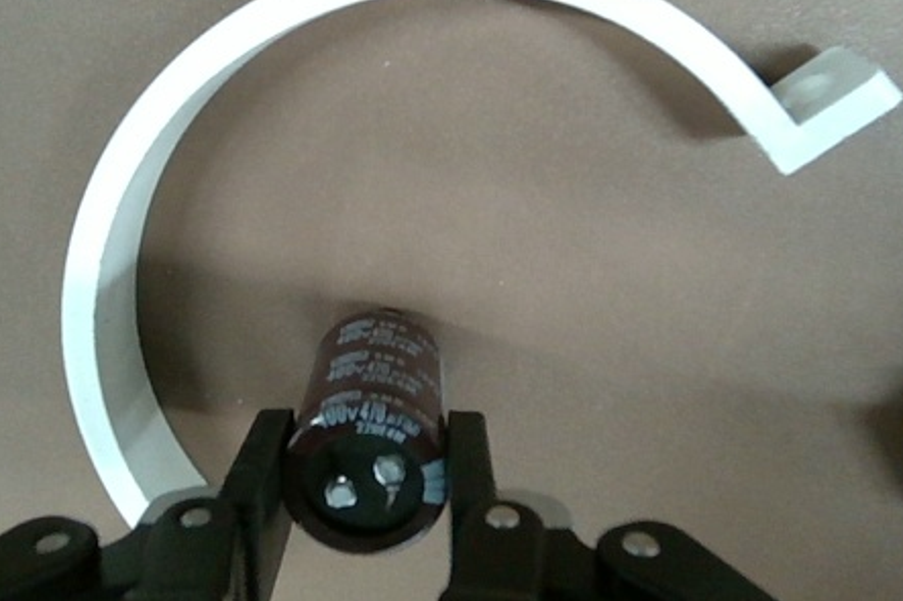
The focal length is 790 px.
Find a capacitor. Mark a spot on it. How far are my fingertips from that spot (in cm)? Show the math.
Where the fingertips would meet: at (368, 488), depth ≈ 16.4 cm
Capacitor: at (363, 455), depth ≈ 13.9 cm
Ahead = object depth - fingertip depth = 13.9 - 16.4 = -2.5 cm
Right of the fingertips ≈ 0.1 cm
Down from the fingertips ≈ -1.6 cm
Straight-line distance = √(ahead² + right² + down²) = √((-2.5)² + 0.1² + (-1.6)²) = 3.0 cm
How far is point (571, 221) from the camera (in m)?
0.176
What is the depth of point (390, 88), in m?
0.169
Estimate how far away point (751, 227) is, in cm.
17.5
